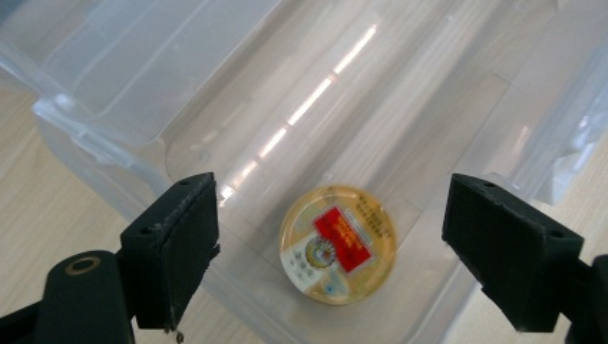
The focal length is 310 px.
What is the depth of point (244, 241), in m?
0.211
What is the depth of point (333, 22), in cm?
24.7
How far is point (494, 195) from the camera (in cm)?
8.1
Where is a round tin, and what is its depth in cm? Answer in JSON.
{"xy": [339, 242], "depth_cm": 17.9}
